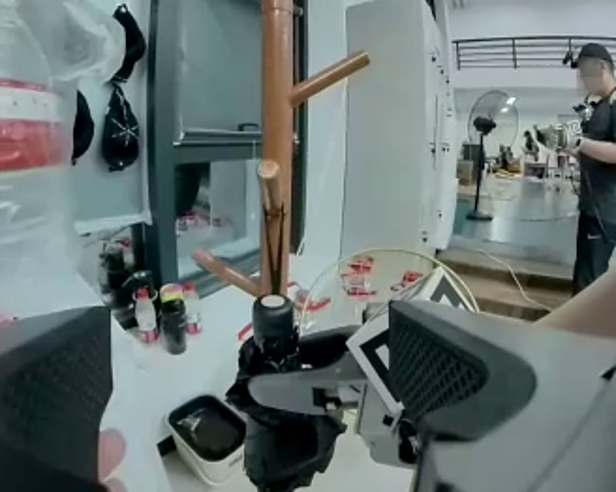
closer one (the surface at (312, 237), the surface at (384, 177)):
surface at (384, 177)
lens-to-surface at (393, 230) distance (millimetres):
1436
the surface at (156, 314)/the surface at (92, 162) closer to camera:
surface at (92, 162)
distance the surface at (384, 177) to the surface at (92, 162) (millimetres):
1263
